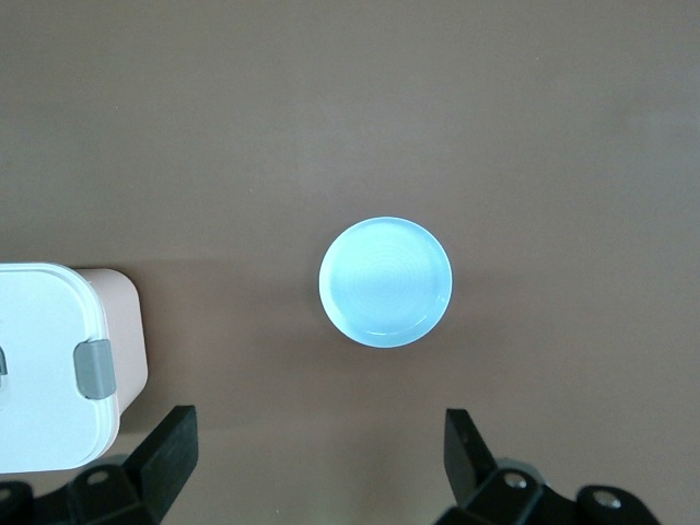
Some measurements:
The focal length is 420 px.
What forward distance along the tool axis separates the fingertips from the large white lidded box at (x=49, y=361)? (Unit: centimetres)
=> 28.9 centimeters.
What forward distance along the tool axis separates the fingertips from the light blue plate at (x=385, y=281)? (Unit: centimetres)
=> 43.8 centimeters.
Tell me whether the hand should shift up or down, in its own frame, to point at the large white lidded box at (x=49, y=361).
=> Down.
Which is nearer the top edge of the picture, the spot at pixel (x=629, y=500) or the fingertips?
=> The fingertips.
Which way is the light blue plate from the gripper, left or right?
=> Right.
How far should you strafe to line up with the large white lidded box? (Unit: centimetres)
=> 31.7 centimeters to the left.
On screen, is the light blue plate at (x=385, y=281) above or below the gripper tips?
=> Above.
